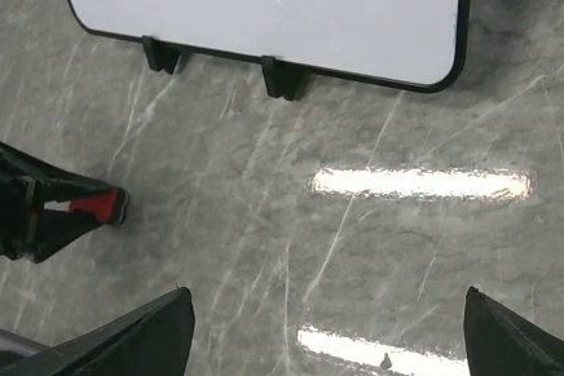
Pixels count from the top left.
left/right distance from the fingertips to the whiteboard at (357, 3)
[centimeters] Answer in a sentence.
The side offset from the fingertips to the whiteboard at (357, 3) works out to 1.2 cm to the right.

Approach-axis distance from fingertips to the whiteboard at (357, 3), please. [centimeters] Answer in a sentence.
Along the gripper's pointing direction, the whiteboard at (357, 3) lies ahead of the fingertips by 23.1 cm.

